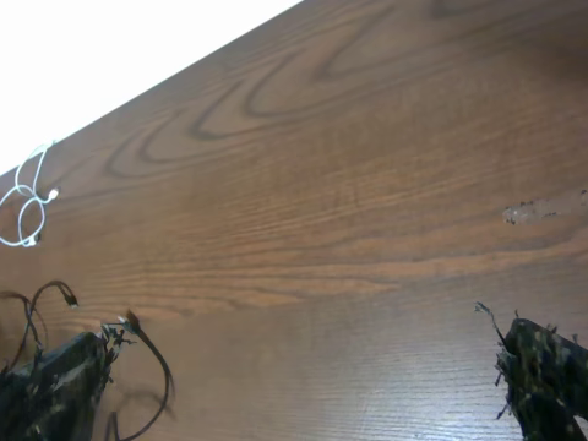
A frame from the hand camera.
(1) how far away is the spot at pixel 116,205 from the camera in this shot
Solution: Roughly 0.62 m from the viewpoint.
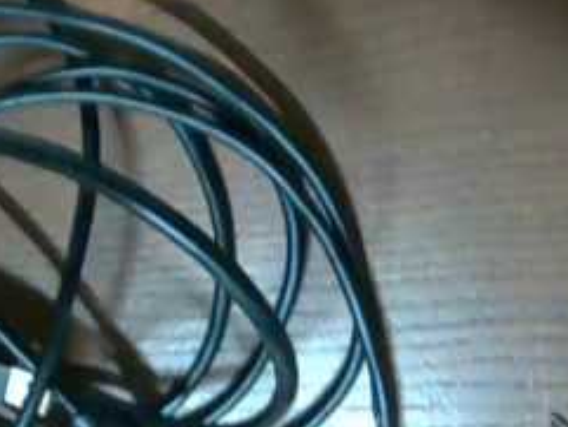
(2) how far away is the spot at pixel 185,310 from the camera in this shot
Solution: Roughly 0.21 m from the viewpoint.
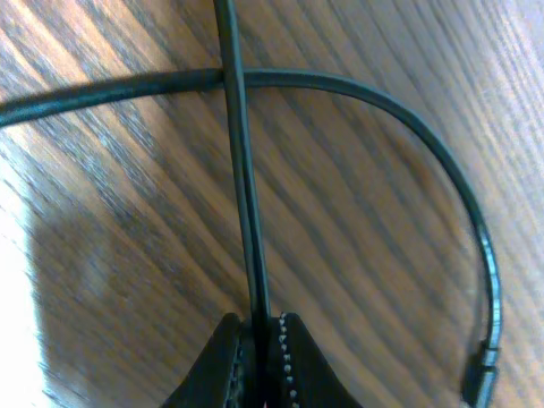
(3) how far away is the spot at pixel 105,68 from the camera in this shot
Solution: Roughly 0.08 m from the viewpoint.
